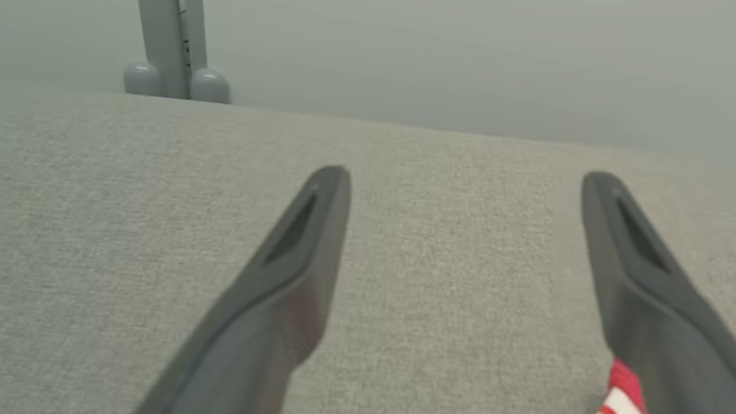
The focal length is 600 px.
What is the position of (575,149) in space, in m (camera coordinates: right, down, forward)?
(0.146, -0.040, 0.402)

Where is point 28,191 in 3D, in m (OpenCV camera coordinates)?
(-0.155, -0.008, 0.302)

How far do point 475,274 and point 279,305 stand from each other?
0.200m

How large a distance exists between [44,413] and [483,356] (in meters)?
0.150

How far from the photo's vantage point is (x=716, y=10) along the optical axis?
21.71 inches

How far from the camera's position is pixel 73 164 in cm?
32.5

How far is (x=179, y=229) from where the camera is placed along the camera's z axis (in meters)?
0.286

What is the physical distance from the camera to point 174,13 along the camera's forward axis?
64.9 cm

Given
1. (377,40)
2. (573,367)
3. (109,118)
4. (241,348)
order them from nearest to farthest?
(241,348), (573,367), (109,118), (377,40)

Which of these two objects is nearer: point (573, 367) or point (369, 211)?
point (573, 367)

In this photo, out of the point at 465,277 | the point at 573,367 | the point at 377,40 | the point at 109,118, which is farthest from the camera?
the point at 377,40

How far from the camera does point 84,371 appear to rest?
0.225m

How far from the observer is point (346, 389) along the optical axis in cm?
22.3

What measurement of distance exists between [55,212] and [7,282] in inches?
1.73

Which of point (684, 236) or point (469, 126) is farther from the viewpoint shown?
point (469, 126)

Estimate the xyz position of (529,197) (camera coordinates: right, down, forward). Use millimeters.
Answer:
(92, -5, 329)

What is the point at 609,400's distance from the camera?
6.75 inches

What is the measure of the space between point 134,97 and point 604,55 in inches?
17.89

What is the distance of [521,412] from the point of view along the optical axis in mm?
218

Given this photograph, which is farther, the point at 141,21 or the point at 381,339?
the point at 141,21

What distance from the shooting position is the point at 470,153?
37.0 cm

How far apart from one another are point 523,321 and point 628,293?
180 mm

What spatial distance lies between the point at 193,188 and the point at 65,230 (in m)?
0.057
